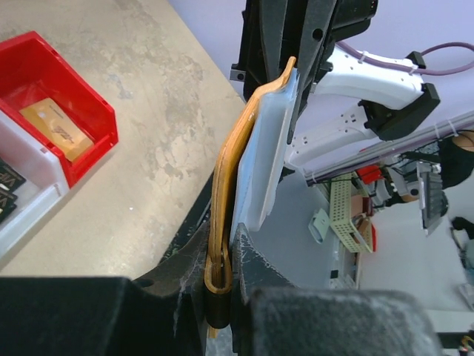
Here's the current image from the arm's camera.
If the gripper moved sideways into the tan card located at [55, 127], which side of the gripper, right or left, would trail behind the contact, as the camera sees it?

right

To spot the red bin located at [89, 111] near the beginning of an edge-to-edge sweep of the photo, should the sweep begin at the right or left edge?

left

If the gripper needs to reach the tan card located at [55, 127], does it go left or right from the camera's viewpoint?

left

